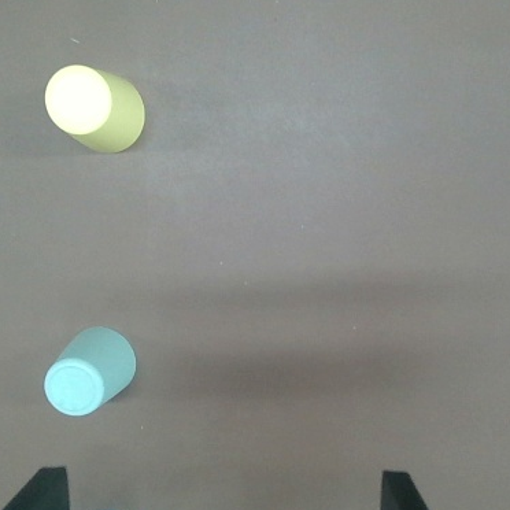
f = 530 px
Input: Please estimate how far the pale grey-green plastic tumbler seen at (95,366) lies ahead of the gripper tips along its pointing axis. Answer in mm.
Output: ~323 millimeters.
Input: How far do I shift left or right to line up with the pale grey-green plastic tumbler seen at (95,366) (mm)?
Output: Left 143 millimeters.
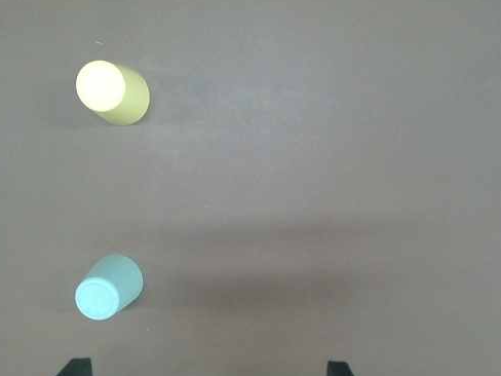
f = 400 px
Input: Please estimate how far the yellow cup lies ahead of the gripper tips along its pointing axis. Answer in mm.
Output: ~311 millimeters.
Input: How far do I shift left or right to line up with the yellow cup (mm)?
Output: Left 134 millimeters.
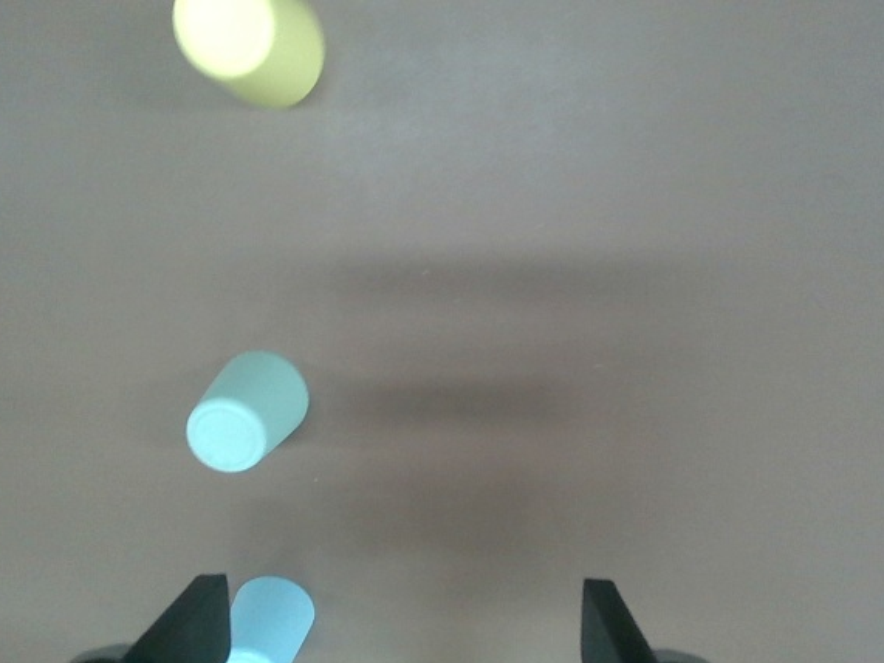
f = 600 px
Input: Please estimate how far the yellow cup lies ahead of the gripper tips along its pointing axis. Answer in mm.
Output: ~200 millimeters.
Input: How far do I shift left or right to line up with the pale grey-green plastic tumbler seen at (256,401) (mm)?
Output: Left 123 millimeters.
